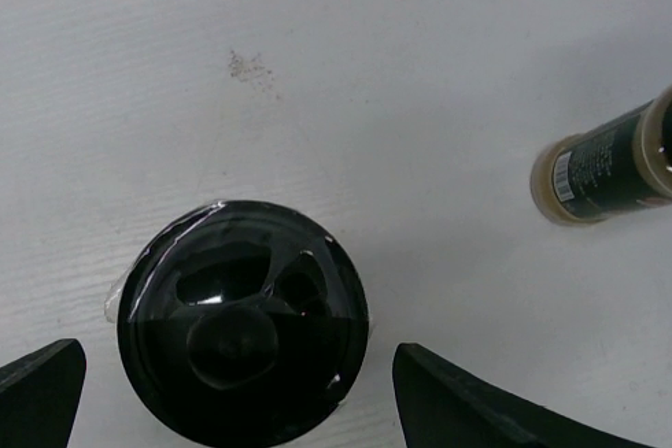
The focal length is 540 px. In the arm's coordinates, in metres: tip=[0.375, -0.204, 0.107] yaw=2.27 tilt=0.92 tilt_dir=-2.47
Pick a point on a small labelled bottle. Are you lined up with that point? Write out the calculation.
Small labelled bottle: at (639, 160)
Spot straight below the gripper: (239, 338)
Offset right in the picture: about 0.127 m
Offset up in the picture: about 0.059 m
Picture right, in the arm's axes = (cos(yaw), sin(yaw)) = (cos(2.27), sin(2.27)) = (-0.644, 0.765)
Picture up, in the arm's axes = (-sin(yaw), cos(yaw)) = (-0.765, -0.644)
Move = offset right * picture right + offset up * picture up = 0.127 * (-0.644, 0.765) + 0.059 * (-0.765, -0.644) = (-0.127, 0.059) m
Goal = tip + move = (0.375, -0.204) + (-0.127, 0.059) = (0.248, -0.145) m
Distance to move = sqrt((-0.127)^2 + 0.059^2) = 0.140 m
Lined up (within 0.02 m)? 0.140 >= 0.02, so no
